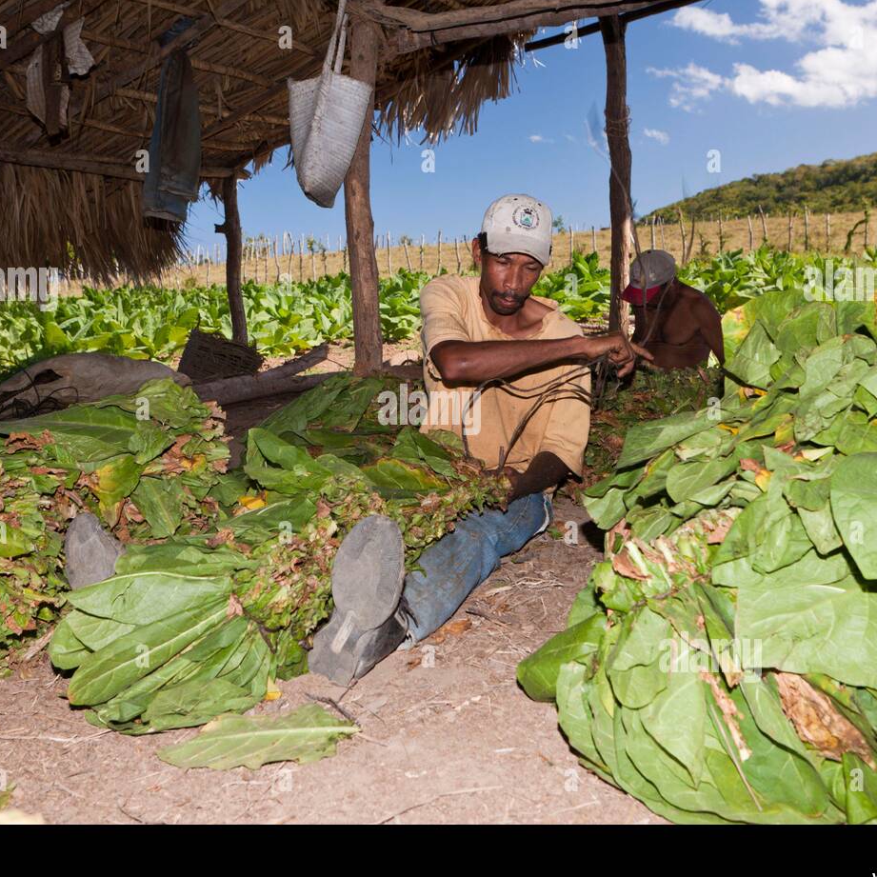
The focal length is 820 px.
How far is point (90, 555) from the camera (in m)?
2.82
